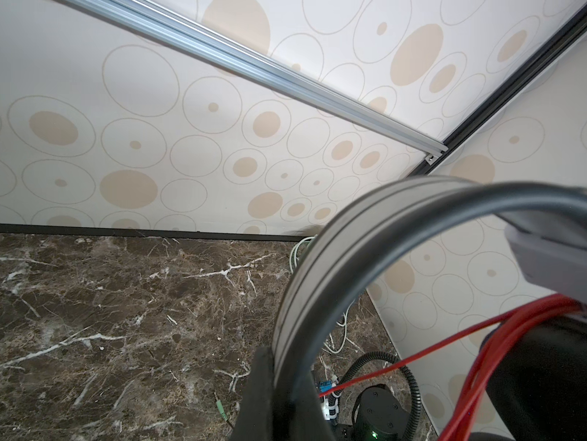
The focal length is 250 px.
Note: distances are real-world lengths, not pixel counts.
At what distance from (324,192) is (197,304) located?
0.451m

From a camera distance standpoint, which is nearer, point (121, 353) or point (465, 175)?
point (121, 353)

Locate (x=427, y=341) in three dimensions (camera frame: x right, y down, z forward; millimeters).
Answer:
(400, 341, 772)

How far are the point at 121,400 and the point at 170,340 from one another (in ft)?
0.350

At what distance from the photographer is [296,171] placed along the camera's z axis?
637 mm

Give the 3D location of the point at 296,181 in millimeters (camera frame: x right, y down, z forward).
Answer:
(6, -98, 668)

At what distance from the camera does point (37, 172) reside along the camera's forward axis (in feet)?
1.322

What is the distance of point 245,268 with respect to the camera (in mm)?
655

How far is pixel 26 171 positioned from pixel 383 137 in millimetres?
743

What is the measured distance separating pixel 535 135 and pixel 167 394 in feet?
3.077

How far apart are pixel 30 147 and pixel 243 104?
0.353m

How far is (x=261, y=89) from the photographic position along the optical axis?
441mm

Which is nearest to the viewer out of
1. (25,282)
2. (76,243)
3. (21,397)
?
(21,397)

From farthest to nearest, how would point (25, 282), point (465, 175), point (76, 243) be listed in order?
point (465, 175), point (76, 243), point (25, 282)

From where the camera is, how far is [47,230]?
466mm

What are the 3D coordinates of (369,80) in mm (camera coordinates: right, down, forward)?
(150, -260, 501)

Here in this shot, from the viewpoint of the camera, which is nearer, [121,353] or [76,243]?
[121,353]

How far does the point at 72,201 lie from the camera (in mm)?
465

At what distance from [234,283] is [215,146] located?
312mm

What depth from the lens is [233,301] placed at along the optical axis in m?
0.582

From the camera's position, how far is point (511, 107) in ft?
2.145

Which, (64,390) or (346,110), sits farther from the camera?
(346,110)

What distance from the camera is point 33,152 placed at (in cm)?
37.8
